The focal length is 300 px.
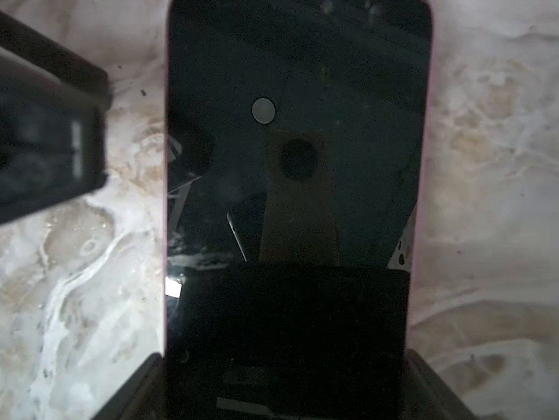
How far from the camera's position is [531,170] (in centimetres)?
8.7

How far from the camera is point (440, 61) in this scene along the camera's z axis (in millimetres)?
91

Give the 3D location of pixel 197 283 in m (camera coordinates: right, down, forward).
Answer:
(-0.024, 0.020, 0.092)

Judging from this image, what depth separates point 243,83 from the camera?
0.085m

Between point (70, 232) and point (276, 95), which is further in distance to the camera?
point (70, 232)

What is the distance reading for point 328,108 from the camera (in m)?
0.085

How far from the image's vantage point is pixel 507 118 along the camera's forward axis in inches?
3.46

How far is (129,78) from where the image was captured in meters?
0.115

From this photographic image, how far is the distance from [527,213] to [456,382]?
0.173 ft

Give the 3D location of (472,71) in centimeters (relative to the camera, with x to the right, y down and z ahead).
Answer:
(5.8, -3.9, 8.9)

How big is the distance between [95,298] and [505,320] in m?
0.145

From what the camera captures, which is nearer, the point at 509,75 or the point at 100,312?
the point at 509,75

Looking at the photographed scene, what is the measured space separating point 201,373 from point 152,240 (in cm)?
4.9

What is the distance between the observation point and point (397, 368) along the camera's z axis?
9.0 cm

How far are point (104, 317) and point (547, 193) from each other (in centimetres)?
15.8

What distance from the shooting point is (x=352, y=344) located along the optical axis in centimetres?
9.0
